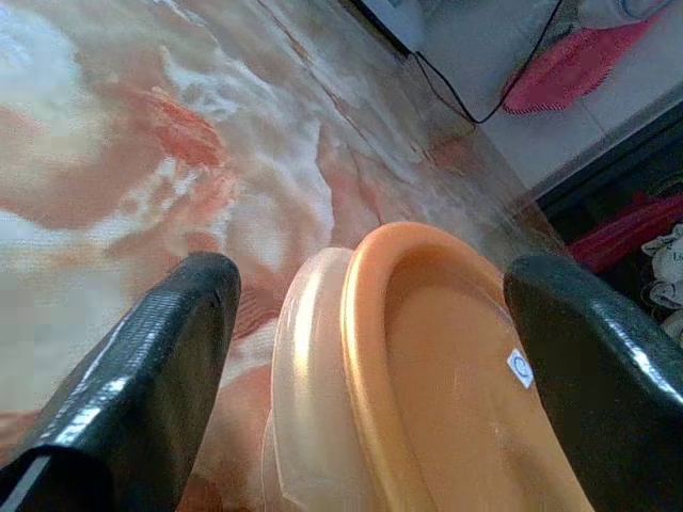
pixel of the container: (448, 373)
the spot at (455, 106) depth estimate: 76.4 centimetres.
